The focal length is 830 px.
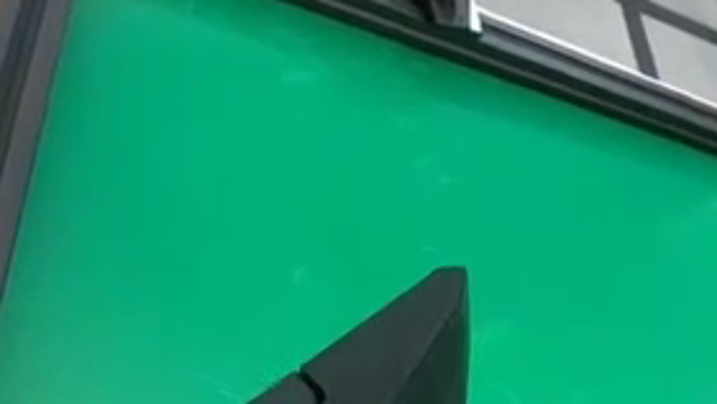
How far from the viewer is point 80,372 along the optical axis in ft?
0.786

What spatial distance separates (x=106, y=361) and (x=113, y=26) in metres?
0.119

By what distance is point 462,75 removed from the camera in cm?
37.4

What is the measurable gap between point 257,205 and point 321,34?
89mm

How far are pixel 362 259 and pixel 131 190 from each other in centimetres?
7.8

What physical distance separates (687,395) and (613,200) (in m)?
0.096

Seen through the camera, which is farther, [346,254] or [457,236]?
[457,236]

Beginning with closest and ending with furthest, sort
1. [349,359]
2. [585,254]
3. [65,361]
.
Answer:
[349,359] → [65,361] → [585,254]

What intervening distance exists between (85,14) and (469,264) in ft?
0.527

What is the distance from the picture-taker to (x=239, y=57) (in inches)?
12.65

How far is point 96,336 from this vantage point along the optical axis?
247 mm

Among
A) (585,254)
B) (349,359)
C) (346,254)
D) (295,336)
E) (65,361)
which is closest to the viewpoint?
(349,359)

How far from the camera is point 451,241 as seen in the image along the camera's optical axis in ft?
1.061

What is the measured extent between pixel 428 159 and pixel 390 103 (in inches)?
1.12

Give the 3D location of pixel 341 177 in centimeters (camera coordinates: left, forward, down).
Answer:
(0.5, 31.4, -0.9)

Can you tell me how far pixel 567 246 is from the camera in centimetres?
35.2

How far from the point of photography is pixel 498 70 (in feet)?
1.253

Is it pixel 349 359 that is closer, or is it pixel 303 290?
pixel 349 359

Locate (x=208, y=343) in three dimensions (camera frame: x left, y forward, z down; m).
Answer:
(0.042, 0.260, 0.041)

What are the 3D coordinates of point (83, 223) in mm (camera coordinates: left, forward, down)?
(77, 261, 6)

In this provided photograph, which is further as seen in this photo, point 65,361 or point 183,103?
point 183,103

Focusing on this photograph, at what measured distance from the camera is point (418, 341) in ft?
0.273

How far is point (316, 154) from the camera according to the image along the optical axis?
0.315 metres
